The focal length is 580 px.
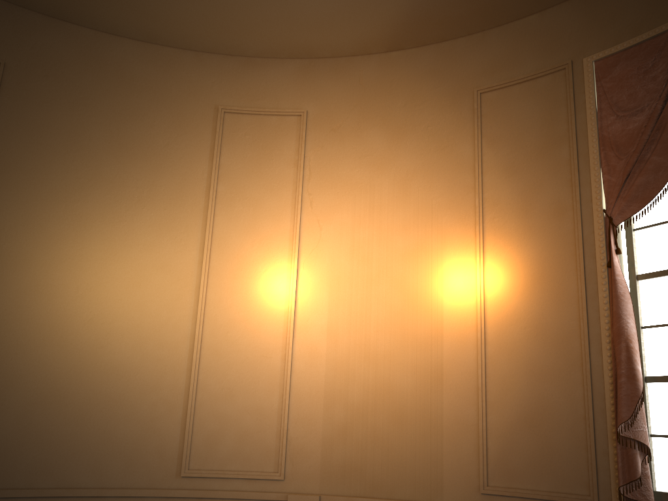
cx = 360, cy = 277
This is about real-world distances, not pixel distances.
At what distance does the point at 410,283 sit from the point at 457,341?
1.77ft

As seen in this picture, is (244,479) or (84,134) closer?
(244,479)

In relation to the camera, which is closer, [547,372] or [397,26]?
[547,372]

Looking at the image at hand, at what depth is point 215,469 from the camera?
3996mm

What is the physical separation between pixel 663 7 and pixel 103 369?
4.32 meters

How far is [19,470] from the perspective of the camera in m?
3.72

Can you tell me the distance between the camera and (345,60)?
4.72 metres

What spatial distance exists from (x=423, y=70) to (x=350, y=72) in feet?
1.97

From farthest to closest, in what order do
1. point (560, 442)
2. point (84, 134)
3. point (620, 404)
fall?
point (84, 134) > point (560, 442) > point (620, 404)

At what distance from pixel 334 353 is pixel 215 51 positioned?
2654 millimetres

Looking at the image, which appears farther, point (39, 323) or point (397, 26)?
point (397, 26)

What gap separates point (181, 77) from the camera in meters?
4.64

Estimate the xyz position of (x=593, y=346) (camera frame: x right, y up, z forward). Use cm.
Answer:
(138, -41, 342)

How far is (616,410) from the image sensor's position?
319cm

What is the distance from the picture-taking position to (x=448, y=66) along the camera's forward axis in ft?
14.5

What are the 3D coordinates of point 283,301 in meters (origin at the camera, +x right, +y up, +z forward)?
(-0.57, -0.18, 4.28)

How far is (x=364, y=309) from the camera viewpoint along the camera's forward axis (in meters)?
4.18

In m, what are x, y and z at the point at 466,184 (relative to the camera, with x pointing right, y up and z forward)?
(0.75, 0.66, 4.13)

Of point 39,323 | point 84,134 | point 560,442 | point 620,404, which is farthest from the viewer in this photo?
point 84,134

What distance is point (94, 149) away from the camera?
4.32m

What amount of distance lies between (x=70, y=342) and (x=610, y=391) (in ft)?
11.5

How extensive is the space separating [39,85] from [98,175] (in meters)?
0.77

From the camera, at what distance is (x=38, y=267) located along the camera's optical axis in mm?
4000
